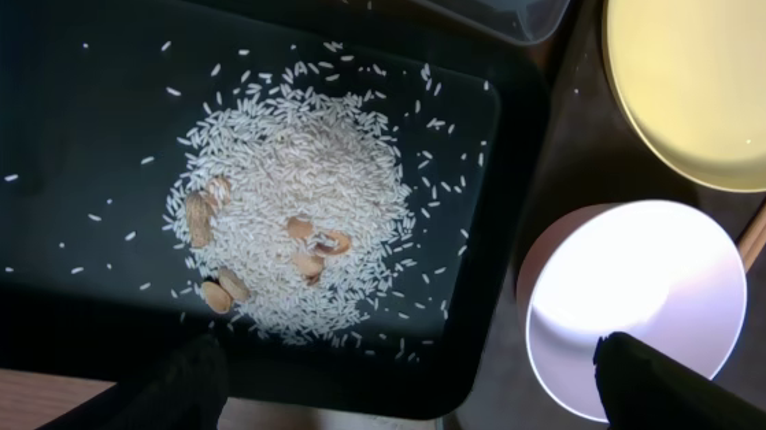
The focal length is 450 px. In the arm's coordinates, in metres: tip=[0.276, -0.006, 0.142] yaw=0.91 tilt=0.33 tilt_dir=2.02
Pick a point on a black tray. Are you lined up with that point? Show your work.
Black tray: at (78, 115)
Going straight down, the gripper lands at: (365, 219)
Error right in the image ≈ -0.139 m
Error up in the image ≈ 0.053 m
Image right, in the arm's axes = (cos(yaw), sin(yaw)) = (cos(0.91), sin(0.91)) = (0.614, 0.790)
Image up, in the arm's axes = (-sin(yaw), cos(yaw)) = (-0.790, 0.614)
Move = error right * image right + error up * image up = -0.139 * (0.614, 0.790) + 0.053 * (-0.790, 0.614) = (-0.127, -0.077) m
New position = tip + move = (0.276, -0.006) + (-0.127, -0.077) = (0.149, -0.083) m
Length of the move = sqrt((-0.127)^2 + (-0.077)^2) = 0.149 m
Lined up (within 0.02 m)? 0.149 >= 0.02, so no
